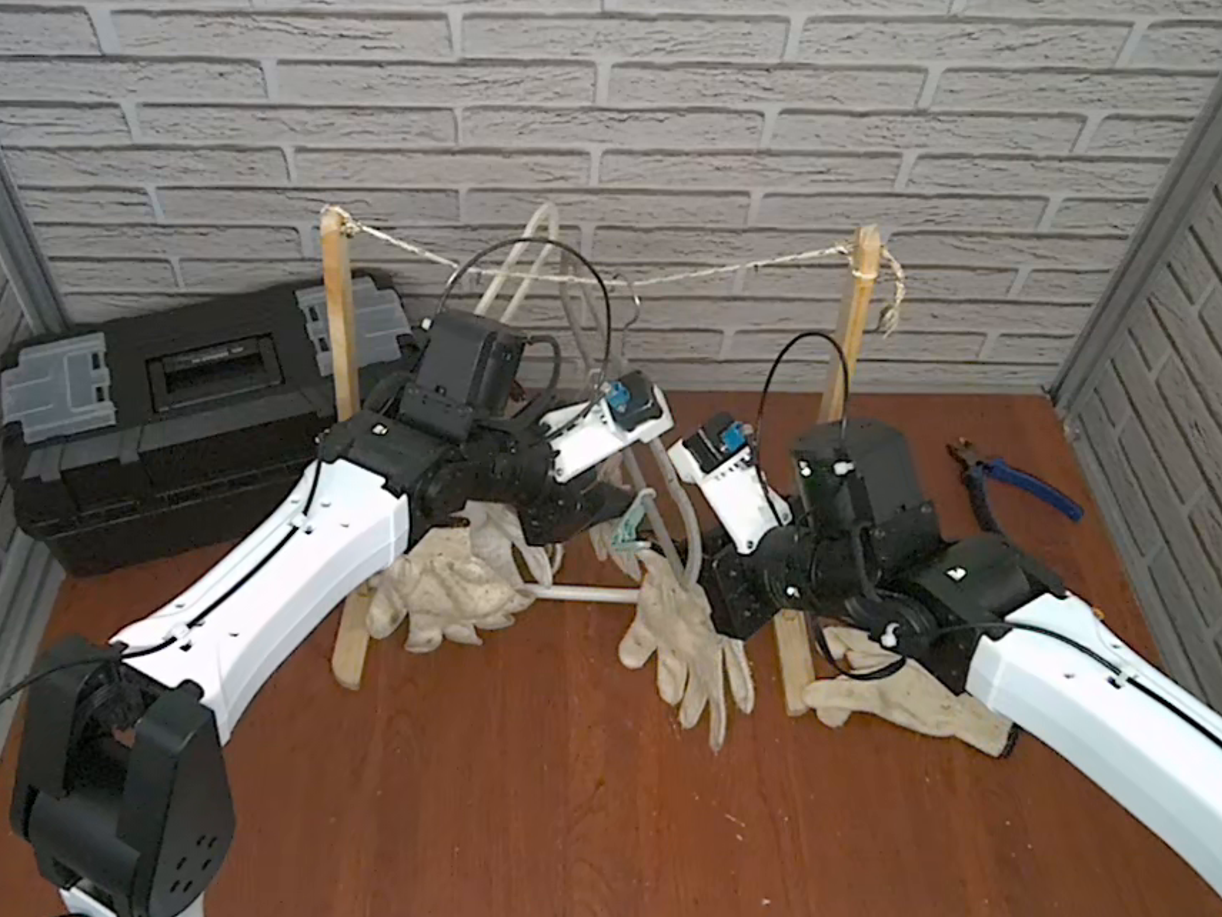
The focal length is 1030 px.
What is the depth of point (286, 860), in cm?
87.9
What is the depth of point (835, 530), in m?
0.627
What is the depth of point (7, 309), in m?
1.110
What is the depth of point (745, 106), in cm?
99.6
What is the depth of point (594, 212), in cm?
109.4
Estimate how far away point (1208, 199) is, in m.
1.022
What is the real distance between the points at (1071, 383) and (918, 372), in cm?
17.6
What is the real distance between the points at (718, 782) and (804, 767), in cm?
8.0
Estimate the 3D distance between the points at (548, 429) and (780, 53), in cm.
46.7
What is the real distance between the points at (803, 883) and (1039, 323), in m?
0.720
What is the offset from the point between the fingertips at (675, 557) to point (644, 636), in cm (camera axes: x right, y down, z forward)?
-1.1, 7.7, 11.6
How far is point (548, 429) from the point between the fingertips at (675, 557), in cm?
15.0
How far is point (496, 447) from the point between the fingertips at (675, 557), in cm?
18.4
